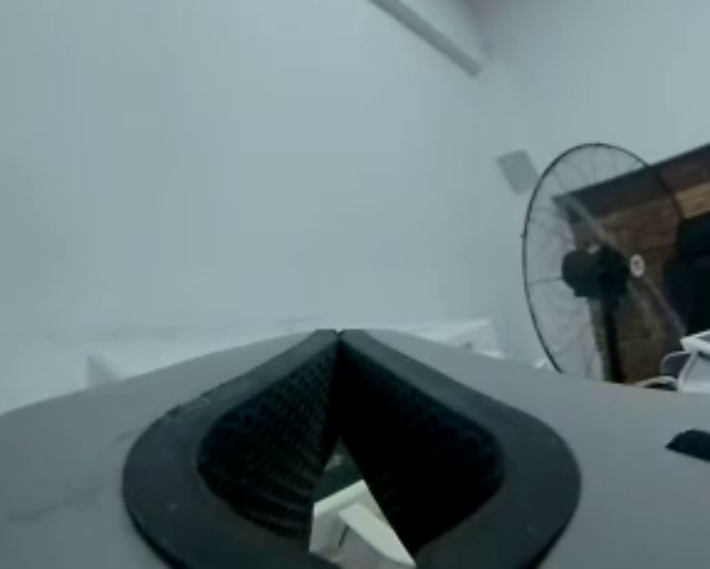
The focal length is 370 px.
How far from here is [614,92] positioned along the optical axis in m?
1.38

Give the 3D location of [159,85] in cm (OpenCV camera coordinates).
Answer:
(-35.8, -33.9, 55.0)

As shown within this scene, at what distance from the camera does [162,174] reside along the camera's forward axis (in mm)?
563

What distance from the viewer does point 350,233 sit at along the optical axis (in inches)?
35.04

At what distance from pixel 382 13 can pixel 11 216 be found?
4.295ft

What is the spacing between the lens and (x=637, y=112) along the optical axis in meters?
1.34

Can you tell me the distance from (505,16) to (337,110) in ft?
5.06

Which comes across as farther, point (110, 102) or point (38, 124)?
point (110, 102)

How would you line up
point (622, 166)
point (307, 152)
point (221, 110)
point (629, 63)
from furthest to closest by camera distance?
point (629, 63), point (622, 166), point (307, 152), point (221, 110)

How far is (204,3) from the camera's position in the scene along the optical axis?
60.4 centimetres

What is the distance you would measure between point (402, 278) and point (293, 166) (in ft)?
1.40

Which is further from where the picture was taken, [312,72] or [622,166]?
[622,166]

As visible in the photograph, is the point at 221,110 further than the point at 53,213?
Yes

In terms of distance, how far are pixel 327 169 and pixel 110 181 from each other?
1.616 ft

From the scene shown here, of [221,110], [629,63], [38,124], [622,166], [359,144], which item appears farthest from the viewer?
[629,63]

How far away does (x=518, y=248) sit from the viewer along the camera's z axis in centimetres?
168.7

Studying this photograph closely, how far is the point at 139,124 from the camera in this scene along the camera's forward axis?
529 mm

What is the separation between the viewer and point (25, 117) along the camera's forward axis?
396 millimetres

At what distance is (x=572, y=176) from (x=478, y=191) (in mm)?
387

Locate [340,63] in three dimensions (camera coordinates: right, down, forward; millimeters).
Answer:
(-36, -614, 918)

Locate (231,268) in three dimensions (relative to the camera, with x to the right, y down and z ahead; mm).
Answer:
(-219, -22, 658)

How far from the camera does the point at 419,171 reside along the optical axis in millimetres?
1142

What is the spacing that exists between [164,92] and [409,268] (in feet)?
2.48
